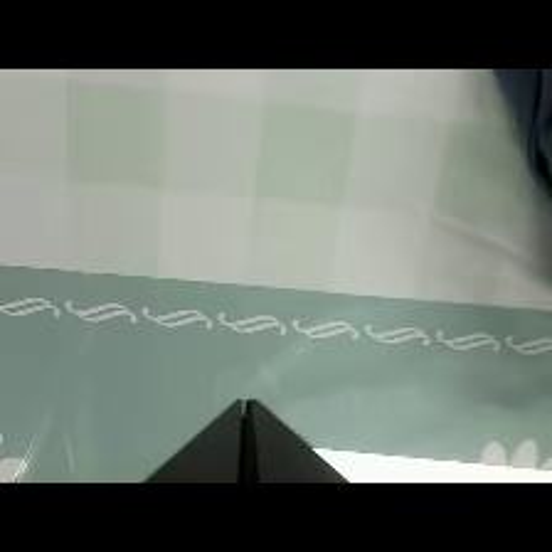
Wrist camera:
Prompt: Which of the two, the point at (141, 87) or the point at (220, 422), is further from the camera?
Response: the point at (141, 87)

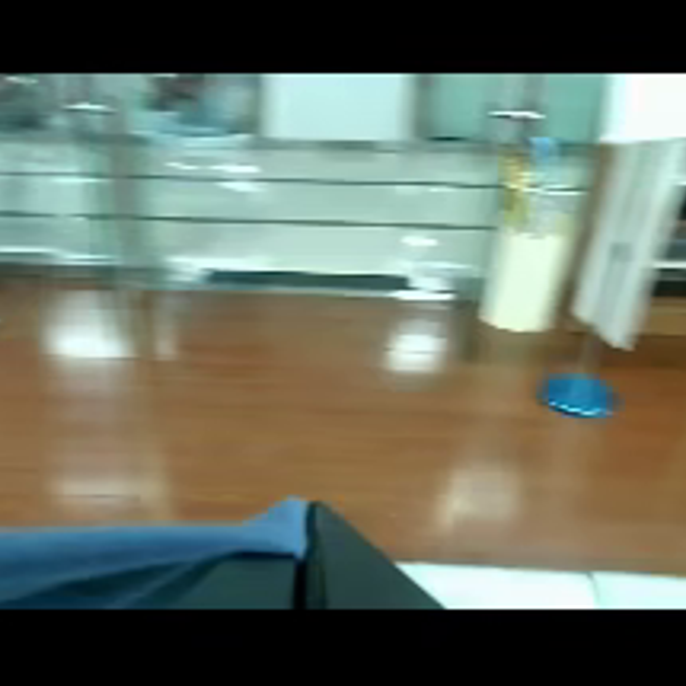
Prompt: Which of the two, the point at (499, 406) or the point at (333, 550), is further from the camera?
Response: the point at (499, 406)

